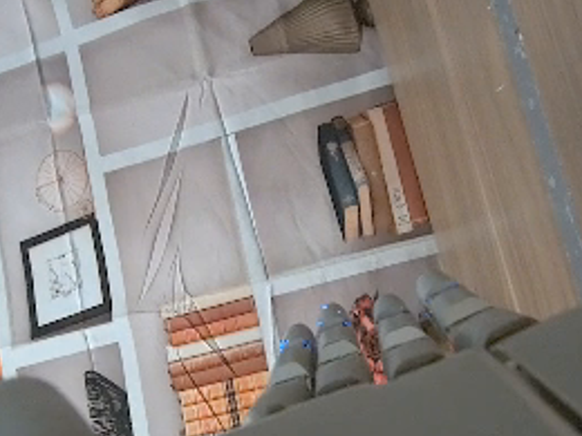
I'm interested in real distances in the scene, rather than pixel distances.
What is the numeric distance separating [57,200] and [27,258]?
0.070 meters

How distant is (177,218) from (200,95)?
13.1 centimetres

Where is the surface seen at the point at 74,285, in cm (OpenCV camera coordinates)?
(-24.3, 7.0, 54.4)

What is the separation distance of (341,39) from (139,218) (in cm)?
28.5

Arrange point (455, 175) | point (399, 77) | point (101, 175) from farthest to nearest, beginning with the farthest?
point (101, 175) > point (399, 77) > point (455, 175)

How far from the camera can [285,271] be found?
52.3 cm

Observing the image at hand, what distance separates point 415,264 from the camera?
515 millimetres

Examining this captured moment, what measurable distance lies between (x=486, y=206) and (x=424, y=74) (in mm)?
127

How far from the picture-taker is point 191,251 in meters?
0.536

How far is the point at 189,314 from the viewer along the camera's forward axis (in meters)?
0.523

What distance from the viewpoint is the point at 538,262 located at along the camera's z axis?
0.969 feet

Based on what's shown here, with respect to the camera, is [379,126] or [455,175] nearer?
[455,175]

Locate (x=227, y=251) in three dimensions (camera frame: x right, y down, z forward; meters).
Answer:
(-0.070, 0.035, 0.532)

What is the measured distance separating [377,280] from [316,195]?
0.104m

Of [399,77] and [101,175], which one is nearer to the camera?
[399,77]

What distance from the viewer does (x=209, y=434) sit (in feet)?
1.630

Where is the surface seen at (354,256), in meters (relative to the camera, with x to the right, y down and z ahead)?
(0.065, 0.038, 0.520)

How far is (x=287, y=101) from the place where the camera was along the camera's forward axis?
559 millimetres

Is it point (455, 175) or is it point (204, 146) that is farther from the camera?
point (204, 146)

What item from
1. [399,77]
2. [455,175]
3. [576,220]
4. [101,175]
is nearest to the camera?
[576,220]

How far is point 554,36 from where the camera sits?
0.232m

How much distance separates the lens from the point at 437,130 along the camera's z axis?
1.414 feet

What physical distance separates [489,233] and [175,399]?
342mm
